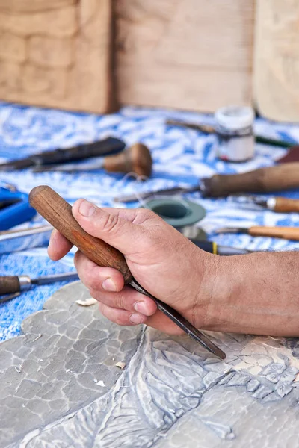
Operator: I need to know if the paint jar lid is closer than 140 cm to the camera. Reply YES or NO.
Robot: YES
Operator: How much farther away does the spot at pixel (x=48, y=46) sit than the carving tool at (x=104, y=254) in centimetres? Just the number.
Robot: 54.4
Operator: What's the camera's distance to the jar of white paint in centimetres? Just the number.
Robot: 112.5
